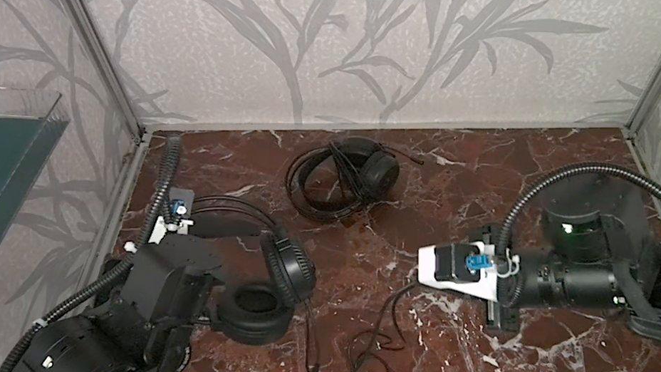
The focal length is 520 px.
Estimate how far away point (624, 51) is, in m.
1.133
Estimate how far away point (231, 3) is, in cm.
103.0
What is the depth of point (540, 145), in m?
1.211
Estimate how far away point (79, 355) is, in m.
0.398
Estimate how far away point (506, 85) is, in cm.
120.3
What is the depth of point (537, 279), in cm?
46.6
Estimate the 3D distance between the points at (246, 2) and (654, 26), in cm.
82.9
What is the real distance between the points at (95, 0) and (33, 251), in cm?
48.5
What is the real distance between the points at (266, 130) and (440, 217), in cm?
46.2
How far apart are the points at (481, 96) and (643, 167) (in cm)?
41.1
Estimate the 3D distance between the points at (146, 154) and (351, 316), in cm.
63.1
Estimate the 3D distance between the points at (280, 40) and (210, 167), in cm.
31.7
